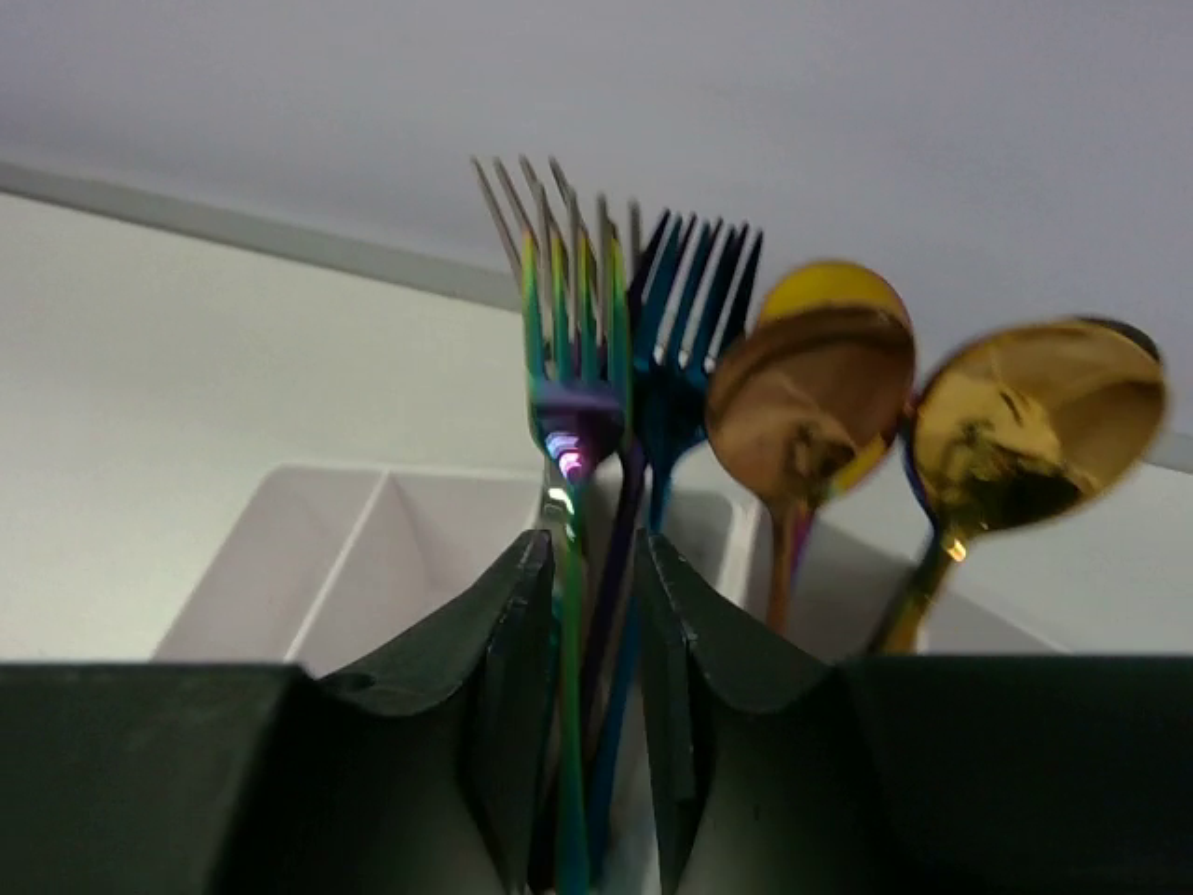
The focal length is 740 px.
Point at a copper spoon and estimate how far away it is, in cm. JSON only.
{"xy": [811, 401], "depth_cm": 13.4}
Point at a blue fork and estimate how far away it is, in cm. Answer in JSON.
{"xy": [681, 317], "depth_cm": 15.3}
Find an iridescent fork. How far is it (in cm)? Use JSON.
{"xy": [569, 336], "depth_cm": 15.8}
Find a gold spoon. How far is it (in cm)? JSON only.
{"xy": [1035, 429], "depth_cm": 13.6}
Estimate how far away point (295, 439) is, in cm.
32.9
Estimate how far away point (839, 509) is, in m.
0.322
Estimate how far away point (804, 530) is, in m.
0.167
